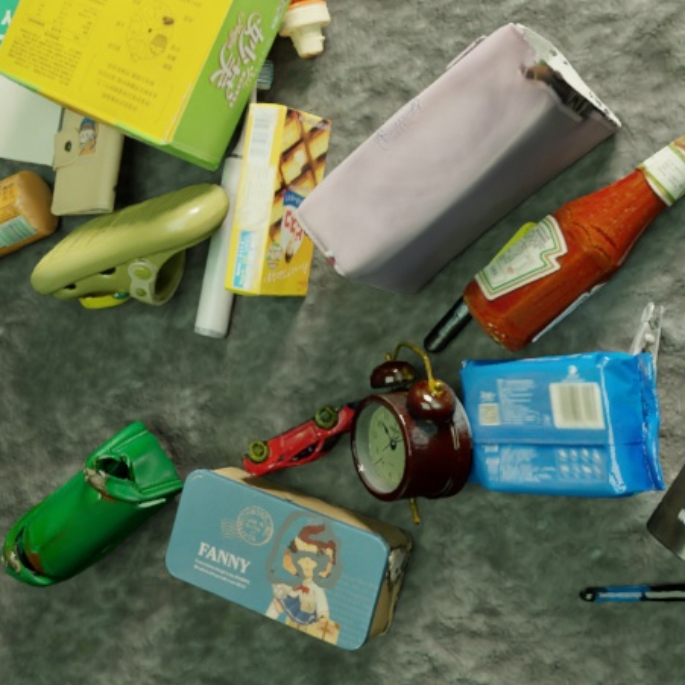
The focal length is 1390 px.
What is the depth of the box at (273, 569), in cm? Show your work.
Endpoints: (176, 514), (399, 597)
True span ≈ 17.7 cm
Span in pixels = √((399 - 176)² + (597 - 514)²) = 238 px
Depth = focal length × true span / span in pixels = 1390 × 17.7 / 238 = 103.4 cm
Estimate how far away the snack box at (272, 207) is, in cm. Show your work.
Endpoints: (289, 107), (261, 295)
True span ≈ 14.2 cm
Span in pixels = √((289 - 261)² + (295 - 107)²) = 190 px
Depth = focal length × true span / span in pixels = 1390 × 14.2 / 190 = 103.9 cm
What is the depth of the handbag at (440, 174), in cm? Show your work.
Endpoints: (327, 262), (574, 67)
True span ≈ 21.5 cm
Span in pixels = √((574 - 327)² + (262 - 67)²) = 315 px
Depth = focal length × true span / span in pixels = 1390 × 21.5 / 315 = 94.9 cm
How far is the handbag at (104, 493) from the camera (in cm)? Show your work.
Endpoints: (14, 578), (164, 448)
True span ≈ 15.3 cm
Span in pixels = √((164 - 14)² + (578 - 448)²) = 198 px
Depth = focal length × true span / span in pixels = 1390 × 15.3 / 198 = 107.4 cm
